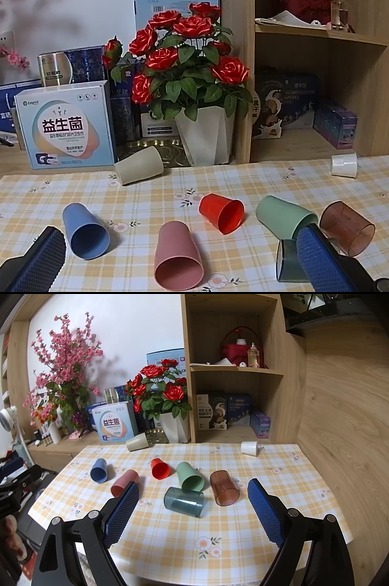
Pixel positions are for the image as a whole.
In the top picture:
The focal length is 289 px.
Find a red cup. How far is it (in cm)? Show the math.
Location: (223, 212)
Opposite edges: (206, 194), (240, 225)
Size in the image = √((240 − 206)² + (225 − 194)²) = 46 px
Real size ≈ 8.8 cm
Distance from the camera = focal length × real size ÷ size in the image = 289 × 8.8 ÷ 46 = 55.3 cm
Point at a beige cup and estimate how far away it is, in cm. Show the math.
Location: (139, 166)
Opposite edges: (115, 175), (161, 158)
Size in the image = √((161 − 115)² + (175 − 158)²) = 49 px
Real size ≈ 11.2 cm
Distance from the camera = focal length × real size ÷ size in the image = 289 × 11.2 ÷ 49 = 66.1 cm
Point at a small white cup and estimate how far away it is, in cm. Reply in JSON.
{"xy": [343, 166], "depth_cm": 63.0}
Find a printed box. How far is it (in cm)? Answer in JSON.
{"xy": [65, 133], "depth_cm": 76.0}
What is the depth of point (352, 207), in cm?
53.6
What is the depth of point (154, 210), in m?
0.575
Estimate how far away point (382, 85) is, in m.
0.654
